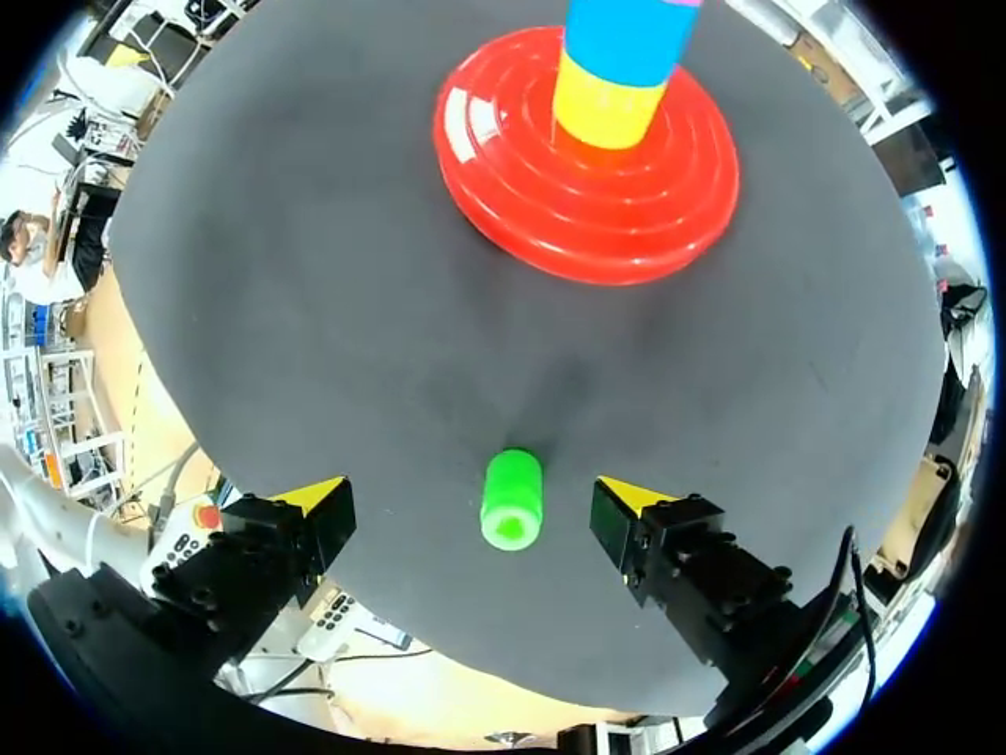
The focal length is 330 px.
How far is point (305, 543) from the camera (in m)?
0.068
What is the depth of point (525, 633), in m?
0.177
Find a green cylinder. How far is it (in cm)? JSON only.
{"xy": [511, 500], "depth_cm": 11.8}
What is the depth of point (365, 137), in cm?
16.0
